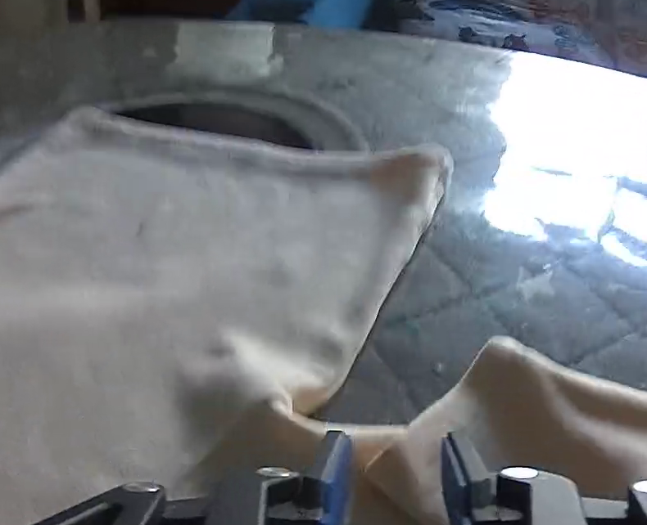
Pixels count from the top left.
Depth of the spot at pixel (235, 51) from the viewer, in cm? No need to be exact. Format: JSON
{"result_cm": 56}

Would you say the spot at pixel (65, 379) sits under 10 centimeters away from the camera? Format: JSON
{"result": false}

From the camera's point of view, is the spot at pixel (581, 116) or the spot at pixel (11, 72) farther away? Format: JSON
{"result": "spot at pixel (11, 72)"}

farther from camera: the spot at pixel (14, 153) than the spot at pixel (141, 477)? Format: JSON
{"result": true}

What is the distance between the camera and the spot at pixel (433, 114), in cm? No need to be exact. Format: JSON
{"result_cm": 43}

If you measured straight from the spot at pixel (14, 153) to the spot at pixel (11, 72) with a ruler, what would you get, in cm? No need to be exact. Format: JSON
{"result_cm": 23}

